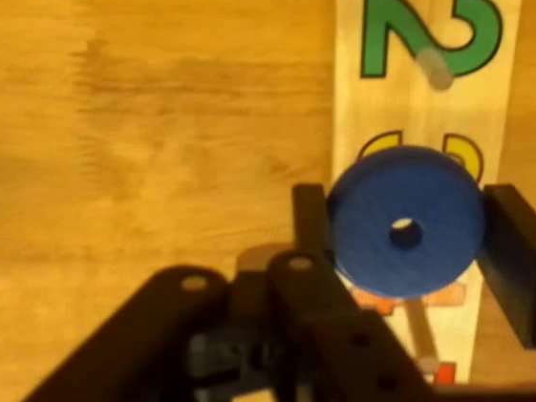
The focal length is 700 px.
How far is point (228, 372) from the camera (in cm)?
11.6
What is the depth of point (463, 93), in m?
0.221
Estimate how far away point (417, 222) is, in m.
0.159
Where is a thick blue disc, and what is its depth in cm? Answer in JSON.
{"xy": [376, 198], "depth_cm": 15.9}
